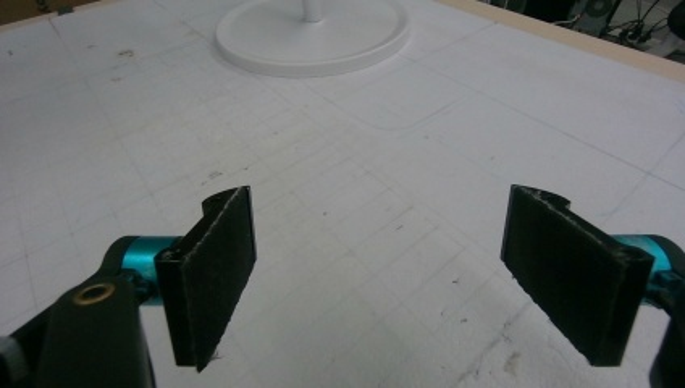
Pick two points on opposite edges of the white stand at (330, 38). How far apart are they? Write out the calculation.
Real size ≈ 19.3 cm
Edges: (217, 38), (406, 38)
Size in the image = 406 − 217 = 189 px
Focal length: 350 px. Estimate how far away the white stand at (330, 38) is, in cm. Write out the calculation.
Distance from the camera = focal length × real size ÷ size in the image = 350 × 19.3 ÷ 189 = 35.7 cm
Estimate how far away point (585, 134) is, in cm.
24.5
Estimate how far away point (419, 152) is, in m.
0.241
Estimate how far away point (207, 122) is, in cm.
27.9
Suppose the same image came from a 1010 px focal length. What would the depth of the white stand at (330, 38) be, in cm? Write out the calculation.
Distance from the camera = focal length × real size ÷ size in the image = 1010 × 19.3 ÷ 189 = 103.1 cm
